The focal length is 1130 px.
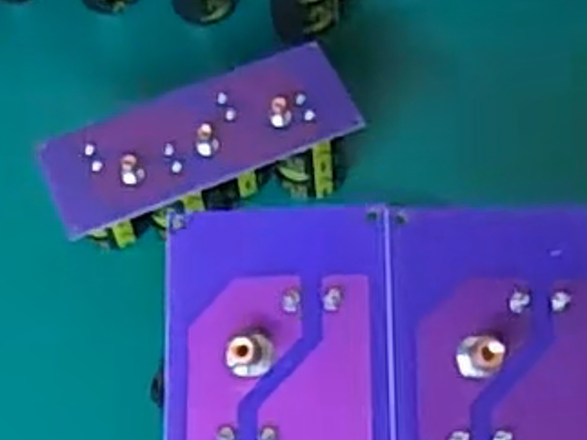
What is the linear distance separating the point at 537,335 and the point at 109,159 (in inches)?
10.94

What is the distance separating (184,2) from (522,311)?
37.6cm

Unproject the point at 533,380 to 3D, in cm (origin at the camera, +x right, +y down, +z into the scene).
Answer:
(5.6, 3.7, 26.4)

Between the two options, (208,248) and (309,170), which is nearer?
(208,248)

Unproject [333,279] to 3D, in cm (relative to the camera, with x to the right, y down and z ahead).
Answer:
(1.0, 1.4, 26.9)

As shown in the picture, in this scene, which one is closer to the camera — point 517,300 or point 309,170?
point 517,300

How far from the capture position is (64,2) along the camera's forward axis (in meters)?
0.638

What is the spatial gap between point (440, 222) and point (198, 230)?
0.059 metres

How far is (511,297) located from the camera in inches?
10.56

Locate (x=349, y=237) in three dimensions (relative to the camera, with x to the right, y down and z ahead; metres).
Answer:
(0.014, 0.004, 0.271)

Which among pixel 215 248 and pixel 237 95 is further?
pixel 237 95

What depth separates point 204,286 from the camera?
0.898 ft

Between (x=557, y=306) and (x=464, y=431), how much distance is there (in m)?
0.037

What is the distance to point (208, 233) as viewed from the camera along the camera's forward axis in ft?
0.905

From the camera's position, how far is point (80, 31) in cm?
63.7

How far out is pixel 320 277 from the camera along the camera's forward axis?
270 mm

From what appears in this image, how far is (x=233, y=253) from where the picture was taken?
0.900 feet

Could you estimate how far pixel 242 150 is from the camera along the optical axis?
50.5cm

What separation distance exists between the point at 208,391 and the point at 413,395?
1.91 inches

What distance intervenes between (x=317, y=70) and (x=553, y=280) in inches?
10.63

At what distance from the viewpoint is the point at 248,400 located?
0.267 metres
